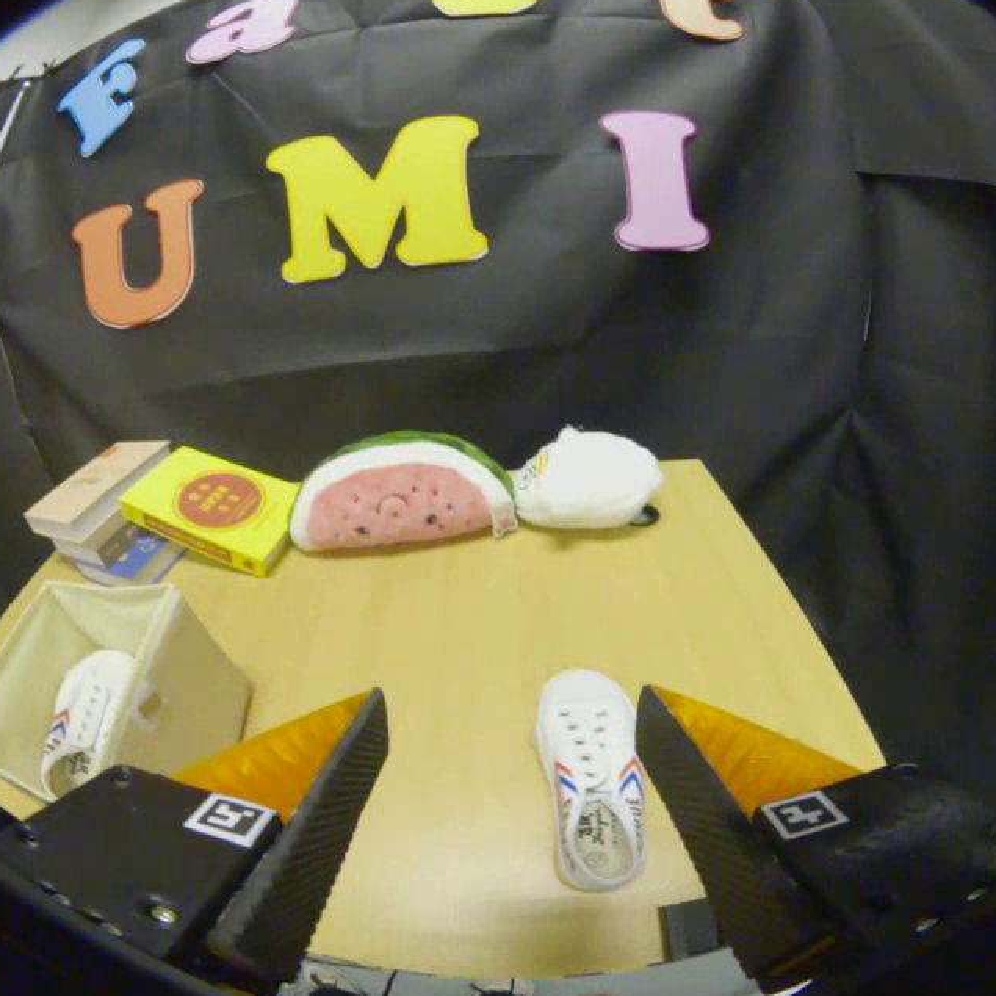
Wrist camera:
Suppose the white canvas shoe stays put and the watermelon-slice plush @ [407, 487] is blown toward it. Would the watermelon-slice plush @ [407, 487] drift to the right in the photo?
yes
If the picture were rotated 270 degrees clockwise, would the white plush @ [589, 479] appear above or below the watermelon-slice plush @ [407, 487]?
above
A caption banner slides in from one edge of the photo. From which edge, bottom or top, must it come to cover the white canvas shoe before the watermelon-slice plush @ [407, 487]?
bottom
